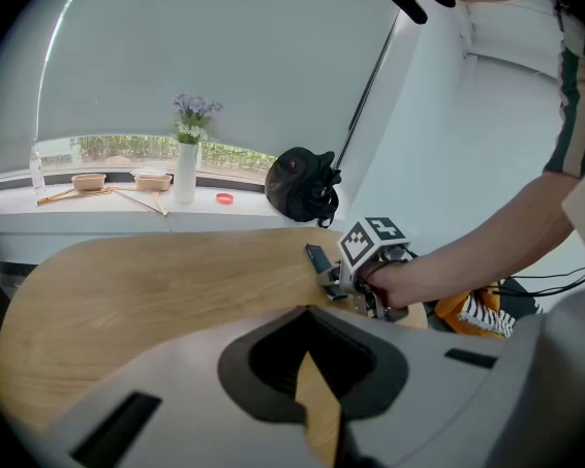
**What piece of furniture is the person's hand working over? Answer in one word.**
Table

**Is point (x=389, y=204) nearer to the point the photo was taken from than point (x=358, y=328)? Write 1 for yes and 0 for no.**
0

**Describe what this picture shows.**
A person's arm reaches over a wooden table holding a device with black-and-white markers, with a vase of flowers and a black bag on the windowsill behind.

**For the log: distance between point (x=183, y=206) and the box at (x=317, y=257) in millimetres? Number only.**
561

**What's the 3D distance point (x=296, y=181) to point (x=379, y=148) in millimetres? Number only.**
584

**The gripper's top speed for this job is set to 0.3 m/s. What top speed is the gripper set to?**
The gripper's top speed is set to 0.3 m/s.

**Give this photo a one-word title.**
Workspace

**Need to know the nearer one: the box at (x=317, y=257) or point (x=296, y=181).**
box at (x=317, y=257)

